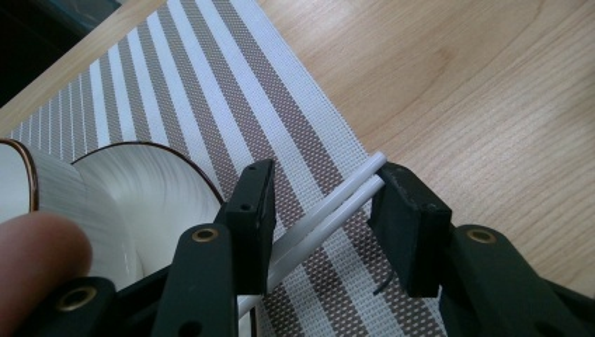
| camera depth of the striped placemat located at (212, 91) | 18.8 cm |
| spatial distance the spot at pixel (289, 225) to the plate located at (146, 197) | 7.3 cm |
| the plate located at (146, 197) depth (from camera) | 14.9 cm |
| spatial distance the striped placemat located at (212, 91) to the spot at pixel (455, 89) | 13.4 cm |
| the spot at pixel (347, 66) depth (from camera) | 15.4 cm |
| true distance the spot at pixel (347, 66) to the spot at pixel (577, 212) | 10.8 cm |
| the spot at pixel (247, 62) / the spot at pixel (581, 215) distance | 16.9 cm |
